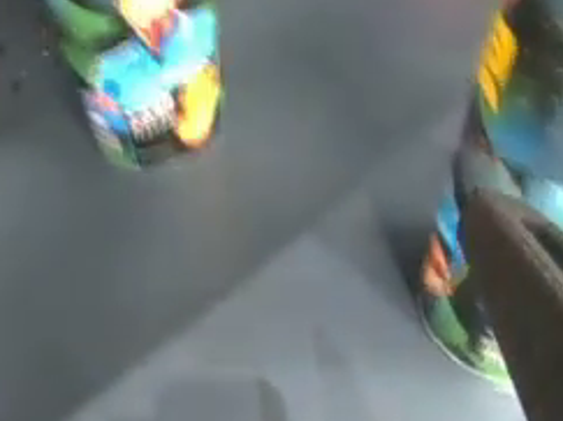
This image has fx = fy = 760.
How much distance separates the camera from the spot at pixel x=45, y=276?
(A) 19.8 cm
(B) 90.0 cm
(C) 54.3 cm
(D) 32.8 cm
D
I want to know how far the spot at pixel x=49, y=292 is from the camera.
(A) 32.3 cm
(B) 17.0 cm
A
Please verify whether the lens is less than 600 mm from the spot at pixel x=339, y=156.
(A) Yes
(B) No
A
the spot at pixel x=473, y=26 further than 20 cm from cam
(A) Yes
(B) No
A
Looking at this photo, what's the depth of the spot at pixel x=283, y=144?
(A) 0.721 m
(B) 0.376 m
B
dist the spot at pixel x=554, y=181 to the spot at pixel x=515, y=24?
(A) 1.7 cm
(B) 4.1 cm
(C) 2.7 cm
B
